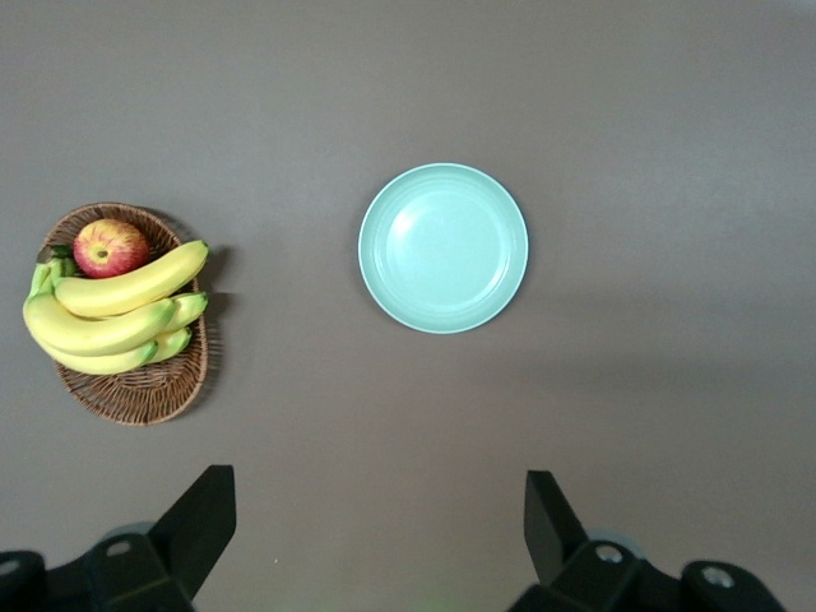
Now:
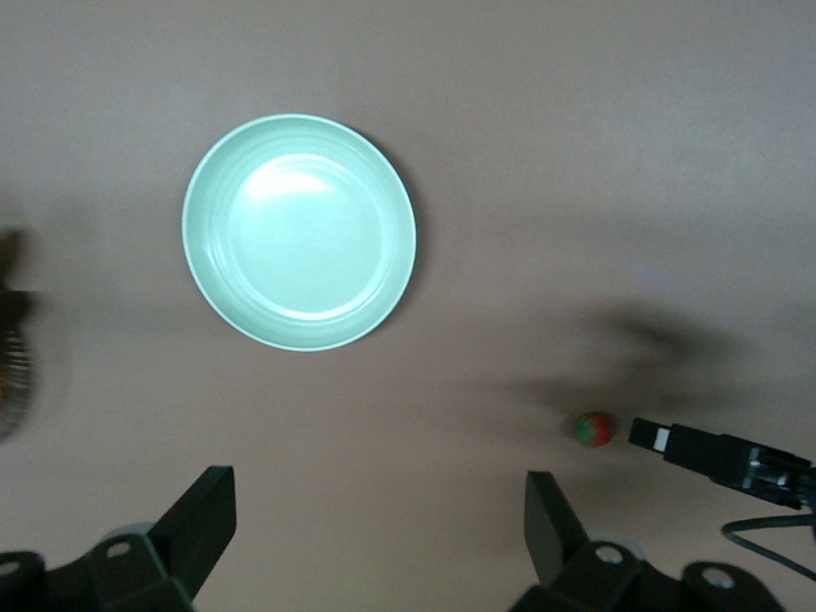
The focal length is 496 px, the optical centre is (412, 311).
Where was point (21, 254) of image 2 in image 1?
[228, 265]
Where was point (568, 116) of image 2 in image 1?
[633, 163]
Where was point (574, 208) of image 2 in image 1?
[639, 227]
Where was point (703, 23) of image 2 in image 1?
[724, 101]
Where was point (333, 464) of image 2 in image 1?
[453, 429]
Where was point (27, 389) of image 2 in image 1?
[217, 370]
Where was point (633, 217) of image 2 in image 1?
[682, 233]
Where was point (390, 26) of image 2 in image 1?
[509, 104]
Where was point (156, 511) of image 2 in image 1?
[307, 472]
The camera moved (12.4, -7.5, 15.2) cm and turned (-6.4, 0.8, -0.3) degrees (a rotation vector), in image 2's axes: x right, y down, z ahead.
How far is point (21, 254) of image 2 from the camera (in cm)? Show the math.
In image 1: (228, 265)
Lens distortion: small
Without the rotation = (228, 265) rotated by (6.4, -0.8, 0.3) degrees = (217, 207)
Shift in x = 217 - 21 = 196 px
Pixels from centre = 217 - 412 = -195 px
Depth = (focal length * move right - pixels from centre * move ahead) / shift = (496 * 12.4 - (-195) * 15.2) / 196 = (6150.4 - (-2964)) / 196 = 9114.4 / 196 = 46.5 cm
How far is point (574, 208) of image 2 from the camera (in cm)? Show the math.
In image 1: (639, 227)
Lens distortion: small
Without the rotation = (639, 227) rotated by (6.4, -0.8, 0.3) degrees = (637, 171)
Shift in x = 637 - 574 = 63 px
Pixels from centre = 637 - 412 = 225 px
Depth = (focal length * move right - pixels from centre * move ahead) / shift = (496 * 12.4 - 225 * 15.2) / 63 = (6150.4 - 3420) / 63 = 2730.4 / 63 = 43.3 cm
